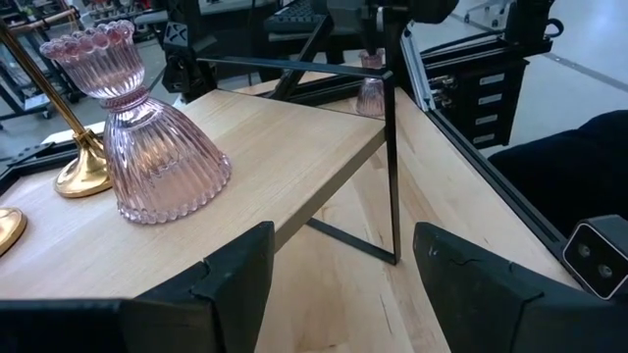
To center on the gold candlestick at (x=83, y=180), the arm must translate left.
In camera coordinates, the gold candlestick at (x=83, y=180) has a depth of 21 cm.
